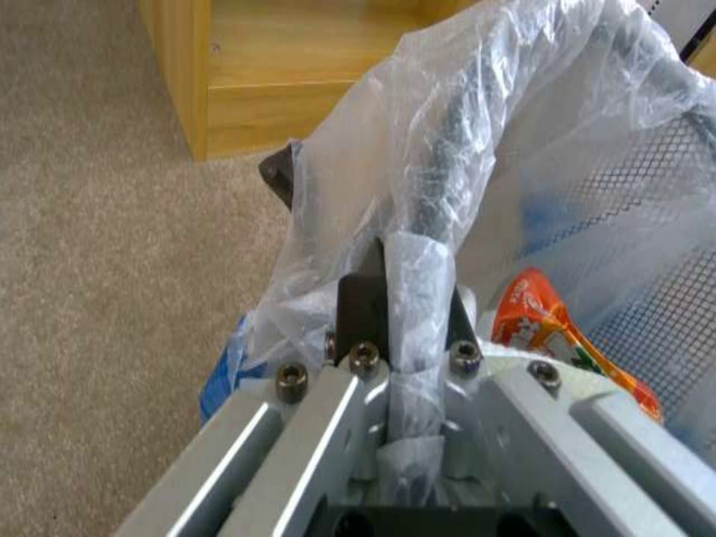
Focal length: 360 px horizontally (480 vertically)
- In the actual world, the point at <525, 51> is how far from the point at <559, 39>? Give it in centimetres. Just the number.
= 2.3
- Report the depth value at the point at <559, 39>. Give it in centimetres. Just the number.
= 14.7
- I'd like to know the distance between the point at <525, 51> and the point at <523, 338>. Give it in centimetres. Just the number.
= 11.7
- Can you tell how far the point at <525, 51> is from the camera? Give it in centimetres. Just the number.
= 13.7
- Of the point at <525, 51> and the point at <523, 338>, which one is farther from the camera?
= point at <523, 338>
